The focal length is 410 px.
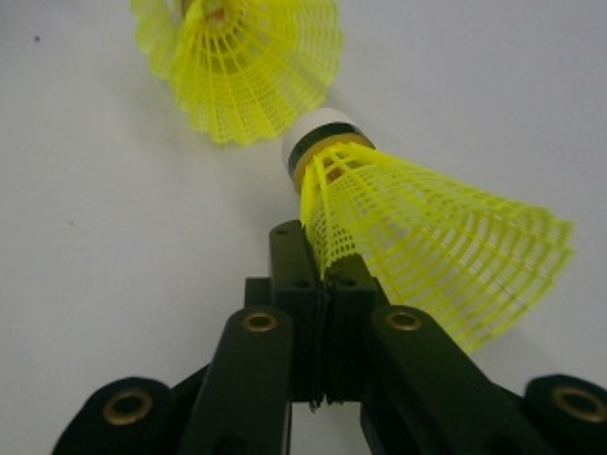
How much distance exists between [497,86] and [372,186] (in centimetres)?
13.0

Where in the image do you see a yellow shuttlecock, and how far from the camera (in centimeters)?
[427, 236], 12.6 centimeters

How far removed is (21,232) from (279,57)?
120mm

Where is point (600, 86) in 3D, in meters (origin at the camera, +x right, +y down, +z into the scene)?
(0.144, -0.069, 0.212)

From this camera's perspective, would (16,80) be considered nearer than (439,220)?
No

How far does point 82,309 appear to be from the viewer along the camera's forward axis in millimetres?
122

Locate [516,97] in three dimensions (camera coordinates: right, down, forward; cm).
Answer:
(9.9, -6.1, 20.1)

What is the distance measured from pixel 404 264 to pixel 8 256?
0.127 metres

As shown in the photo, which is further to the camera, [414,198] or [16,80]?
[16,80]

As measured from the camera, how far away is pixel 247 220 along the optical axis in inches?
5.77

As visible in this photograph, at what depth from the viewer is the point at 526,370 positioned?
0.129 m

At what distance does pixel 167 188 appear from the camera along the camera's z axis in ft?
0.492

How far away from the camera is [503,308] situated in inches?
4.65

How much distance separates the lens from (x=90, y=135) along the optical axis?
16.0 centimetres

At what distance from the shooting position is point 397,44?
0.215 meters

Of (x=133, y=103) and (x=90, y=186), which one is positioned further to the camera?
(x=133, y=103)

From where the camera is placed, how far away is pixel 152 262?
13.3 cm

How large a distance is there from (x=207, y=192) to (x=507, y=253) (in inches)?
3.94
